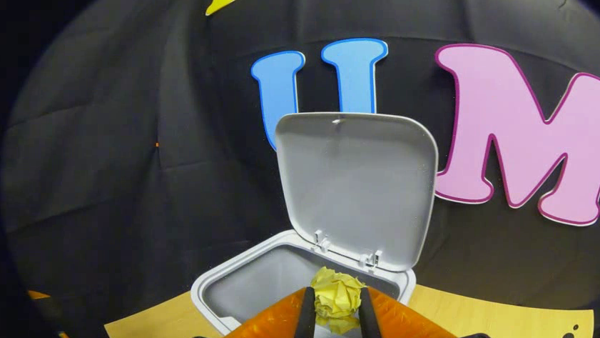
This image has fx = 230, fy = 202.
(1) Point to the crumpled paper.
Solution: (337, 296)
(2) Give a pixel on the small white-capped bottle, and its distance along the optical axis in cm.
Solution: I don't see any small white-capped bottle in this image.
